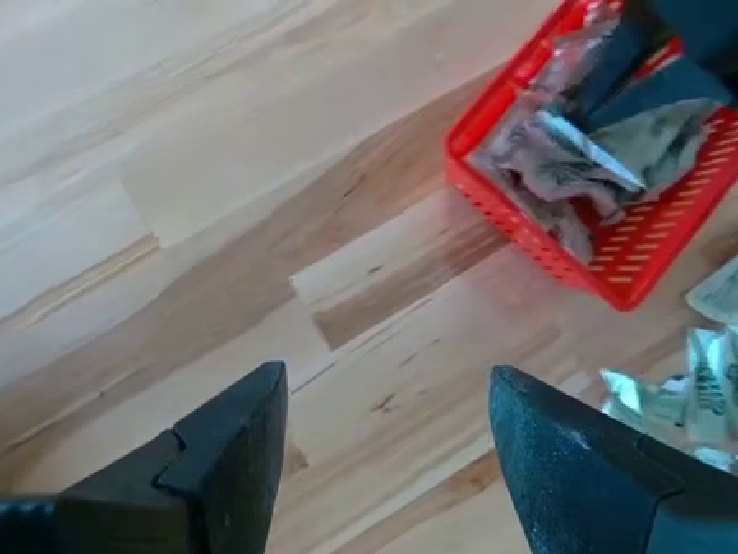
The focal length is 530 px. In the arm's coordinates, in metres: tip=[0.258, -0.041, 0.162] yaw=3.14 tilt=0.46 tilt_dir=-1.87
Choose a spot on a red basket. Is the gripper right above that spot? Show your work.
Red basket: pixel (636, 245)
Where the gripper would land: (323, 367)
Error right in the picture ~ 0.145 m
Error up in the picture ~ 0.057 m
Picture right, in the arm's axes = (cos(yaw), sin(yaw)) = (cos(3.14), sin(3.14)) = (-1.000, 0.002)
Picture up, in the arm's axes = (-sin(yaw), cos(yaw)) = (-0.002, -1.000)
Move = error right * picture right + error up * picture up = 0.145 * (-1.000, 0.002) + 0.057 * (-0.002, -1.000) = (-0.145, -0.057) m
Goal = tip + move = (0.258, -0.041) + (-0.145, -0.057) = (0.113, -0.098) m
Distance to move = sqrt((-0.145)**2 + (-0.057)**2) = 0.156 m
Lined up (within 0.02 m)? 0.156 >= 0.02, so no
